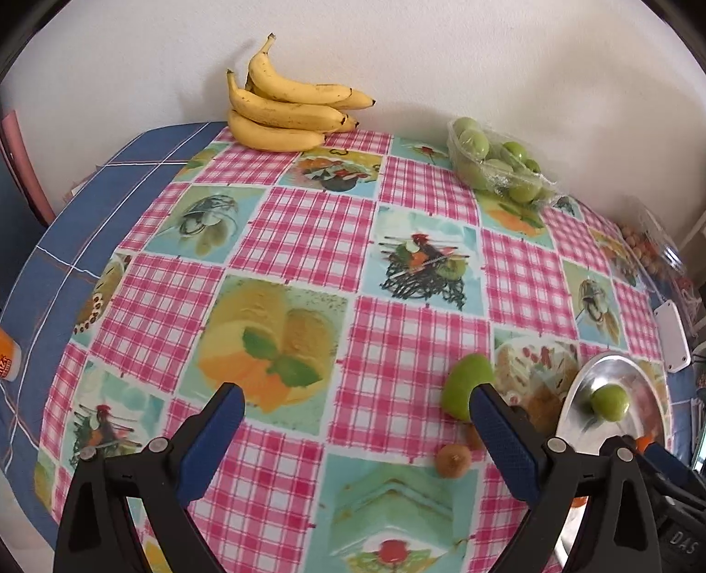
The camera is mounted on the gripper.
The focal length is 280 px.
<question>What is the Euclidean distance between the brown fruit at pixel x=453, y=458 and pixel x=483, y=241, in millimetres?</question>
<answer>234 mm</answer>
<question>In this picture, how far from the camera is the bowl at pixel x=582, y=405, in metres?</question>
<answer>0.189 m</answer>
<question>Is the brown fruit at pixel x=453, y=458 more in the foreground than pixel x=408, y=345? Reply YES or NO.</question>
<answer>YES</answer>
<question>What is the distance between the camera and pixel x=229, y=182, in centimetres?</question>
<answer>32.0 cm</answer>
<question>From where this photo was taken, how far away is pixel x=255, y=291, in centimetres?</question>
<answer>23.6 cm</answer>
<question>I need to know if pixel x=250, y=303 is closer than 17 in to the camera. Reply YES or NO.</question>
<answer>YES</answer>
